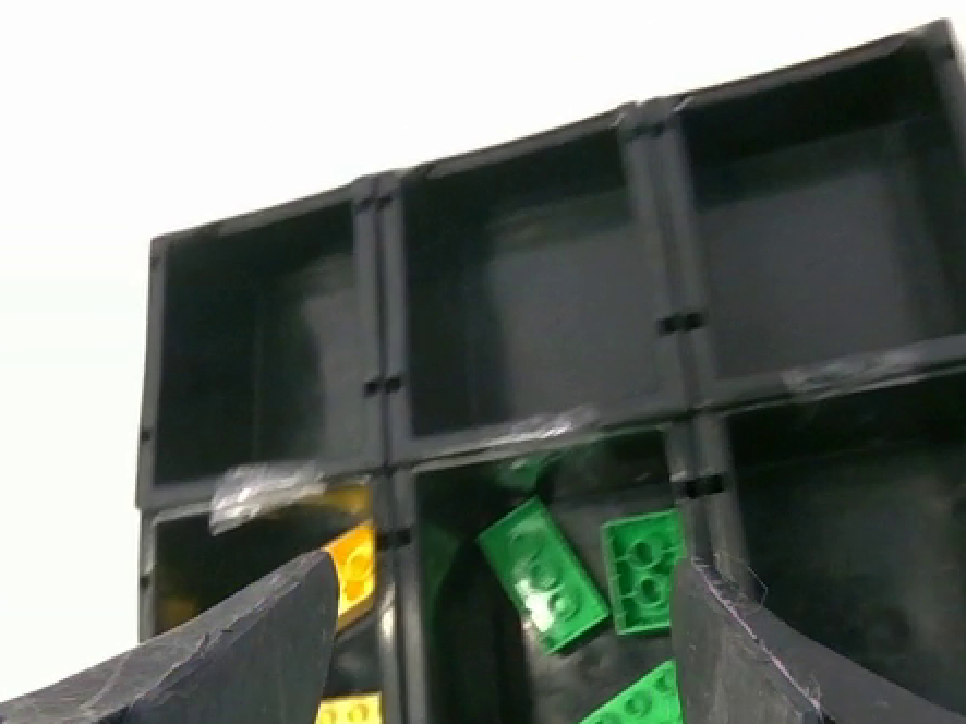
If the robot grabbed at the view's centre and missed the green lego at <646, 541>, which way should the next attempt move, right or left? right
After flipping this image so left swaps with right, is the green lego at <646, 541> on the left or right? left
